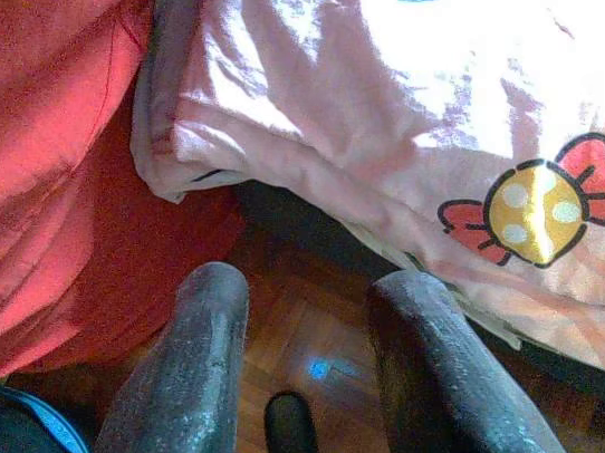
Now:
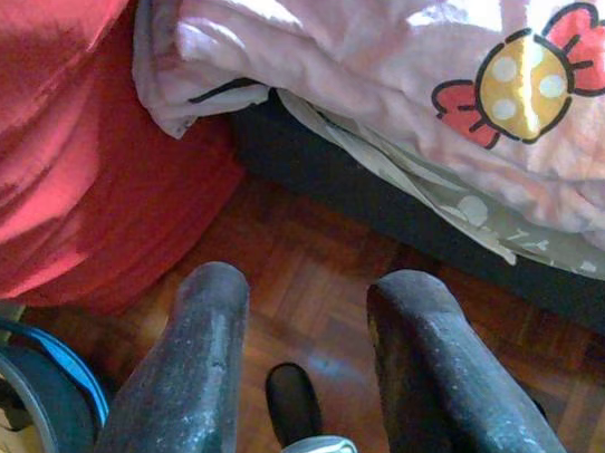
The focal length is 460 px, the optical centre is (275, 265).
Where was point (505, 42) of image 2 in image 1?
[516, 169]
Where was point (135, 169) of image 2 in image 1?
[132, 239]
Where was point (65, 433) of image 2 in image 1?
out of view
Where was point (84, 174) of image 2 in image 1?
[76, 259]
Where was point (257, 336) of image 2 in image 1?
[255, 392]
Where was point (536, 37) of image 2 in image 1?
[549, 164]
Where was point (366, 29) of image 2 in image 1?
[370, 143]
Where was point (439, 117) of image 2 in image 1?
[446, 232]
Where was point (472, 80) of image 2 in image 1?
[481, 202]
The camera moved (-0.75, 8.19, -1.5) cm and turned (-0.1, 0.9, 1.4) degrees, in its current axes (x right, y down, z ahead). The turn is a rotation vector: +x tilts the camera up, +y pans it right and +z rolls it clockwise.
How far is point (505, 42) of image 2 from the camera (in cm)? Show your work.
In image 1: (516, 169)
Lens distortion: small
Corrected for the turn = (516, 169) rotated by (0.1, -0.9, -1.4) degrees = (505, 163)
Parallax in y = 163 - 42 = 121 px
Pixels from centre = 163 - 265 = -102 px
Depth = (focal length × move down - pixels from centre × move ahead) / parallax = (460 × 8.19 - (-102) × (-1.5)) / 121 = (3767.4 - 153) / 121 = 3614.4 / 121 = 29.9 cm
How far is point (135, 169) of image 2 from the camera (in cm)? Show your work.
In image 1: (132, 239)
Lens distortion: small
Corrected for the turn = (132, 239) rotated by (0.1, -0.9, -1.4) degrees = (123, 242)
Parallax in y = 242 - 169 = 73 px
Pixels from centre = 242 - 265 = -23 px
Depth = (focal length × move down - pixels from centre × move ahead) / parallax = (460 × 8.19 - (-23) × (-1.5)) / 73 = (3767.4 - 34.5) / 73 = 3732.9 / 73 = 51.1 cm
